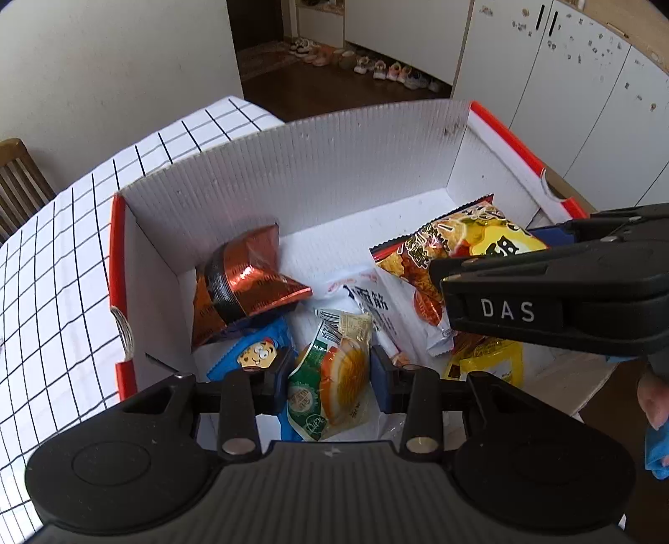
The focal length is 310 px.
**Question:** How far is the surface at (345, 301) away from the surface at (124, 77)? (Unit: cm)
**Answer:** ~103.8 cm

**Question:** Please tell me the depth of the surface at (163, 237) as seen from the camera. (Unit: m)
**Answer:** Roughly 0.202 m.

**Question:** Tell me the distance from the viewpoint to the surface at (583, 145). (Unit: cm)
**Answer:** Around 102.1 cm.

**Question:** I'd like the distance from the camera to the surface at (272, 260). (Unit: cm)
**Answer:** Estimated at 21.7 cm.

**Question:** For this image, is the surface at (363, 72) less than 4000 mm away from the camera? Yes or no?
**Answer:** Yes.

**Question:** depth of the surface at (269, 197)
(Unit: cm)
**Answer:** I'd say 21.9 cm.

